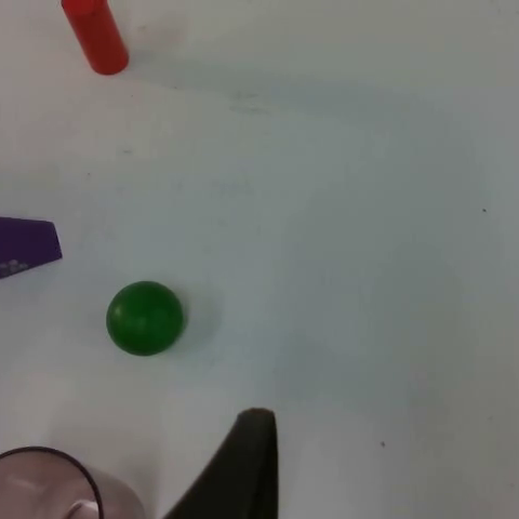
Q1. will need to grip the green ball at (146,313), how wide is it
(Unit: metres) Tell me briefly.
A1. To fit around the green ball at (146,313), the fingers should spread 0.043 metres.

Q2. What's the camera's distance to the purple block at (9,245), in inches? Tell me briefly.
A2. The estimated depth of the purple block at (9,245) from the camera is 16.9 inches.

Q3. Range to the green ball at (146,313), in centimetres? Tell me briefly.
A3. The green ball at (146,313) lies at roughly 38.3 centimetres from the camera.

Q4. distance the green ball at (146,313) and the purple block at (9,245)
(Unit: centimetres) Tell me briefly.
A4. From the green ball at (146,313) to the purple block at (9,245) it is 11.6 centimetres.

